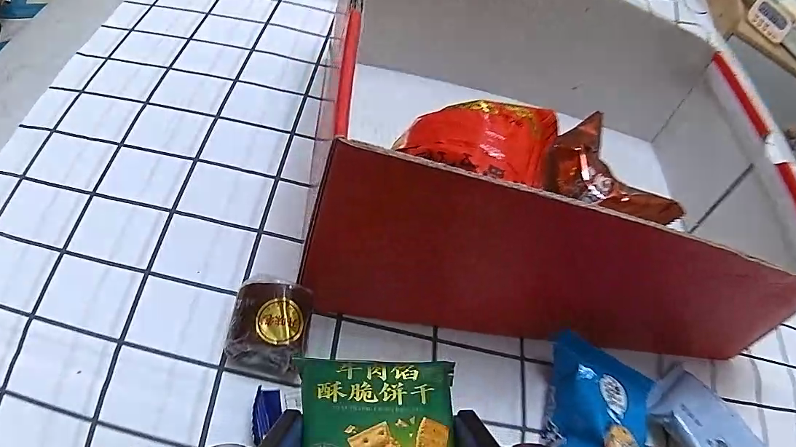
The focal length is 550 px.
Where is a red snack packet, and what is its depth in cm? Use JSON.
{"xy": [487, 137], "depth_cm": 24.2}
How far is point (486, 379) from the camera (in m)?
0.257
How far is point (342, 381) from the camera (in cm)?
15.1
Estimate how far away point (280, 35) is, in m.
0.361
